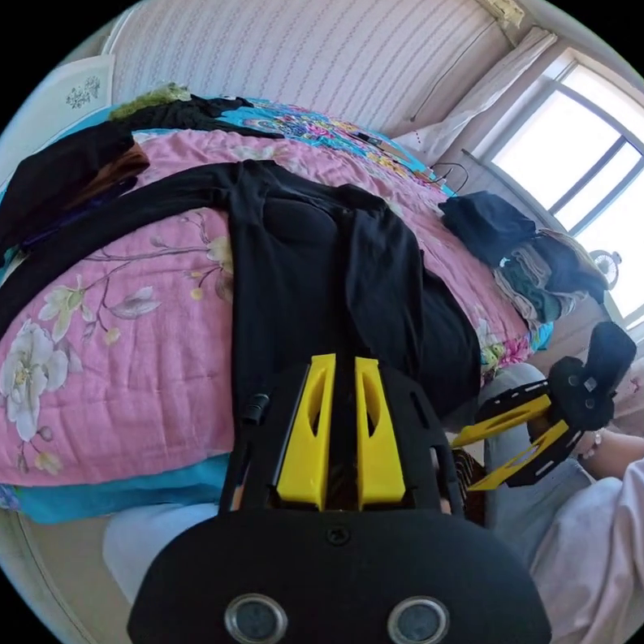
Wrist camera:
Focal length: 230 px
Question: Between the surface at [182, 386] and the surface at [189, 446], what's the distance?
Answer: 6.2 cm.

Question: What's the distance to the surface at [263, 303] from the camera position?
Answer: 28.5 cm.

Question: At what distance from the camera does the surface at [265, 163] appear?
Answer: 50.7 cm.

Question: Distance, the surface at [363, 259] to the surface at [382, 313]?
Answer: 10.5 cm.

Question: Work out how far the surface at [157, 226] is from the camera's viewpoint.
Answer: 29.8 cm.

